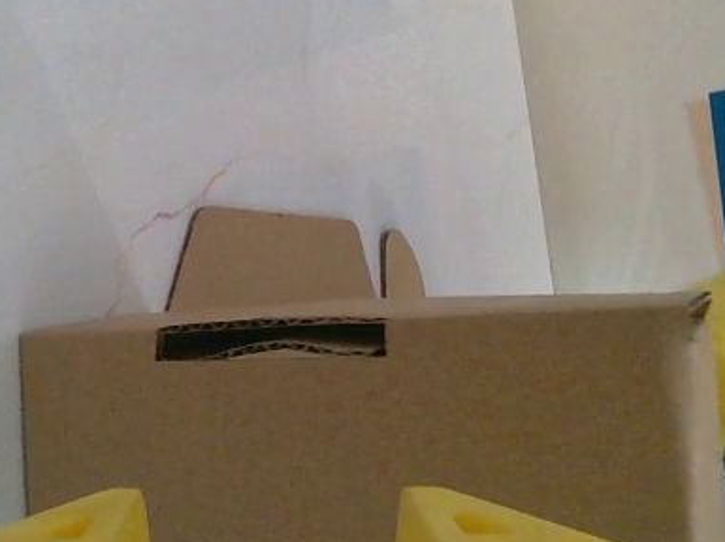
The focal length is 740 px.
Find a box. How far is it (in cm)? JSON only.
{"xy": [270, 430], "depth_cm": 15.3}
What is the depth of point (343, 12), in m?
0.370
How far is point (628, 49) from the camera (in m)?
0.598
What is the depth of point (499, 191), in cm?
53.4
